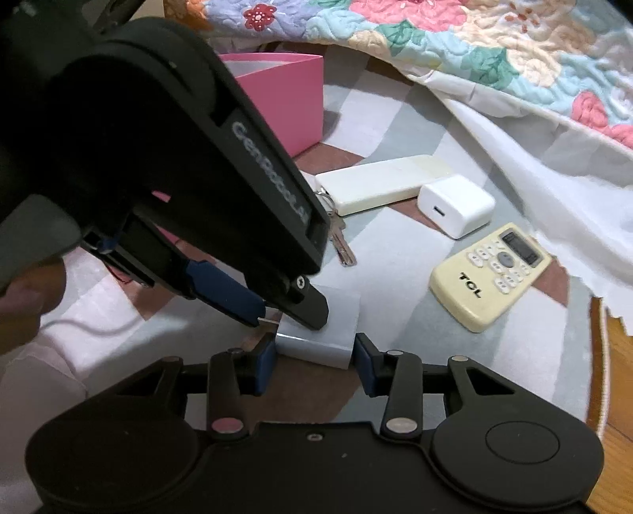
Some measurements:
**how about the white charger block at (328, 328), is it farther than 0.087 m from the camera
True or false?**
True

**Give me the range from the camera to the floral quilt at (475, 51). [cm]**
Roughly 20.5 cm from the viewpoint.

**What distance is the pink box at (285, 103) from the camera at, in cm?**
About 24.9 cm from the camera.

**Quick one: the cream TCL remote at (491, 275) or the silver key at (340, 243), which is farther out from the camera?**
The silver key is more distant.

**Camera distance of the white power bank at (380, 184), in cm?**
Its depth is about 24.9 cm.

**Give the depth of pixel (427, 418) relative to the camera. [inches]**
It's roughly 5.5 in from the lens.

